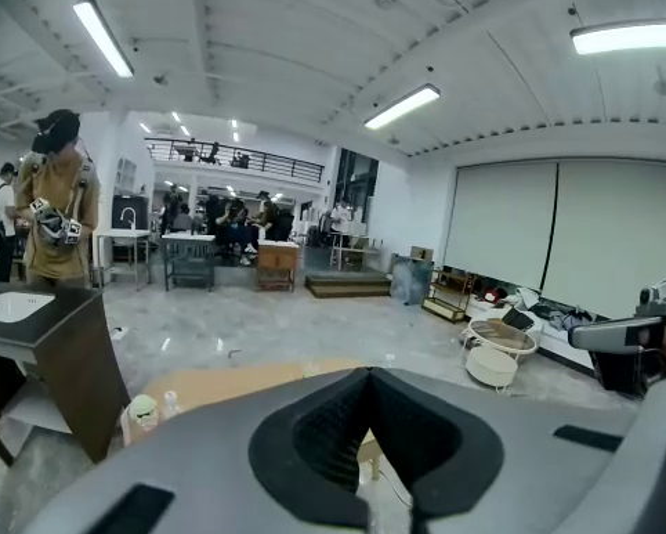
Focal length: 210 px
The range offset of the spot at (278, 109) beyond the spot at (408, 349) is 0.95 meters.
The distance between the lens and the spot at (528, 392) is 1.16 meters.
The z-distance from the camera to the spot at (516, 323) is 1.83 meters.
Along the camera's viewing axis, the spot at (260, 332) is 2.07 meters out.
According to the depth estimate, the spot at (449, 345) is 2.05 meters from the camera.
